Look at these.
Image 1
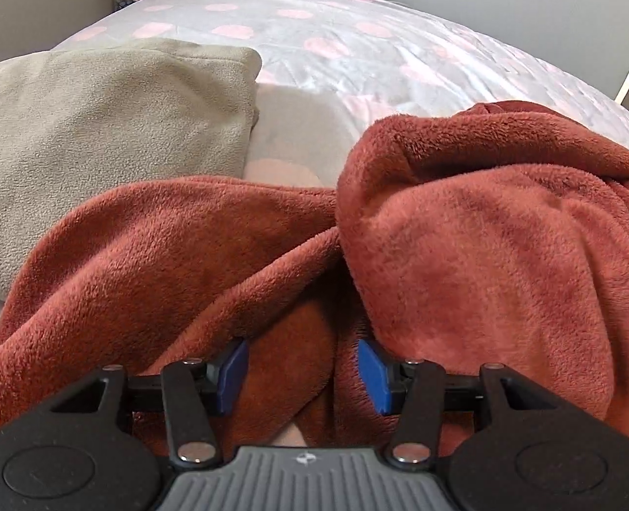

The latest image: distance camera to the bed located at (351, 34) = 21.8 inches.
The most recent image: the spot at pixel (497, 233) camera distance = 5.5 inches.
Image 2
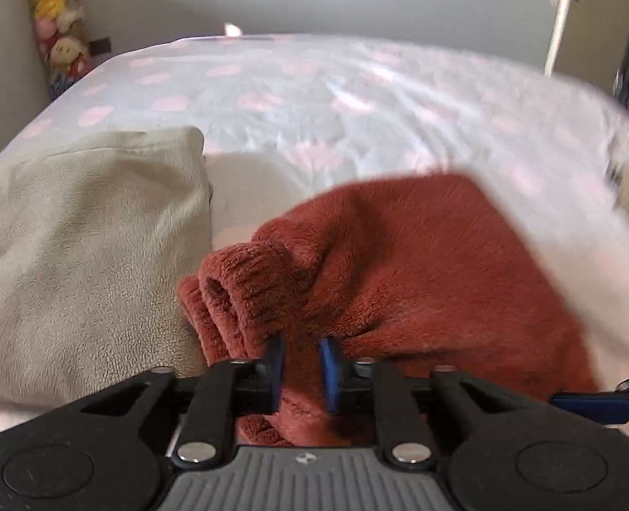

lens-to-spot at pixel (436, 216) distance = 8.0 inches.
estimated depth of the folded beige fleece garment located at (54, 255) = 9.3 inches.
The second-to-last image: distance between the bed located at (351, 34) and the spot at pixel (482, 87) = 9.5 inches.
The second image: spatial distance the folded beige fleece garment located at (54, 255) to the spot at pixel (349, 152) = 14.1 inches.
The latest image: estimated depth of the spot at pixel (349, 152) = 18.1 inches.
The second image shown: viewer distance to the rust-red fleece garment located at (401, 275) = 7.1 inches.
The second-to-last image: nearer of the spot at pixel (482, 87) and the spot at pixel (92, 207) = The spot at pixel (92, 207).
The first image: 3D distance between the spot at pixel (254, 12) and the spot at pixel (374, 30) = 8.9 inches.
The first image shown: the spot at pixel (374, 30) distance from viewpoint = 23.2 inches.
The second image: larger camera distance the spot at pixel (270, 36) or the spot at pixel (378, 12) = The spot at pixel (378, 12).
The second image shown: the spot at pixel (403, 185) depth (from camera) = 8.6 inches.
